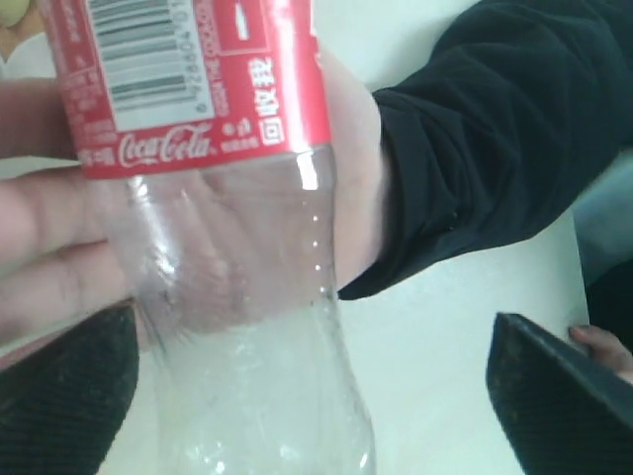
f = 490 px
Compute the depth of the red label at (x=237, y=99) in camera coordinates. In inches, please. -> 3.9 inches
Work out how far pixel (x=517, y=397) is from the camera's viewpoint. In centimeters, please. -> 10.6 centimeters
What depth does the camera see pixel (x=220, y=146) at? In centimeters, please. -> 10.0 centimeters
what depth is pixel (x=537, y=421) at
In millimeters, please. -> 98 millimeters
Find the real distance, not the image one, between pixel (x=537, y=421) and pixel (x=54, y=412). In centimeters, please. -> 9.1 centimeters
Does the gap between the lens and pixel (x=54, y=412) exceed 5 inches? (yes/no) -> No
